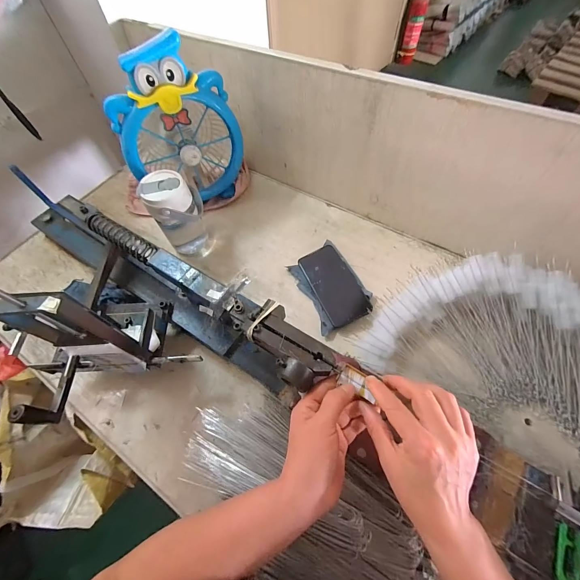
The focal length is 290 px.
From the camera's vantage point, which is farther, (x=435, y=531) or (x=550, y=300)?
(x=550, y=300)

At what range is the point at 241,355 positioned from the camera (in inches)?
18.17

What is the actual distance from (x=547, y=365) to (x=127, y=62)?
0.788 m

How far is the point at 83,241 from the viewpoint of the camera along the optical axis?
0.618 metres

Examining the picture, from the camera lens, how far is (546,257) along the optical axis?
48.1 centimetres

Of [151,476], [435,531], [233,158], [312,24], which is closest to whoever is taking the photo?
[435,531]

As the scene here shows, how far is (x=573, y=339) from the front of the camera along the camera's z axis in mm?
446

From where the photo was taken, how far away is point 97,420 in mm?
467

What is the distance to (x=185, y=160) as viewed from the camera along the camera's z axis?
56.3 cm

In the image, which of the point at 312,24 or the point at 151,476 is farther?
the point at 312,24

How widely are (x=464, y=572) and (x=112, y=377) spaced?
1.793 ft

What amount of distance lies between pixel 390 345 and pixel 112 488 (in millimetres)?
536

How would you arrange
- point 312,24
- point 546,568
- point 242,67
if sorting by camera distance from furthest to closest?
1. point 312,24
2. point 242,67
3. point 546,568

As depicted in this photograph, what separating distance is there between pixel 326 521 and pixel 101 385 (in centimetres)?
42.4

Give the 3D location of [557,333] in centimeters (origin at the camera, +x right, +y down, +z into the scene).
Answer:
(41.2, 6.7, 45.2)

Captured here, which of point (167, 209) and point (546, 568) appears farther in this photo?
point (167, 209)

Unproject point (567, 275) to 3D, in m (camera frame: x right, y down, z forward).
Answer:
(0.438, -0.024, 0.462)

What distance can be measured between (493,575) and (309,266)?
448mm

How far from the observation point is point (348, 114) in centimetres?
49.0

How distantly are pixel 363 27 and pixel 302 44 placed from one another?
90.2cm

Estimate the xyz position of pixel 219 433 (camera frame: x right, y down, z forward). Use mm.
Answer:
(-106, 213, 441)

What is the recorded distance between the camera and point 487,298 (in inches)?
18.58

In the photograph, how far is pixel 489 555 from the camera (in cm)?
24.3
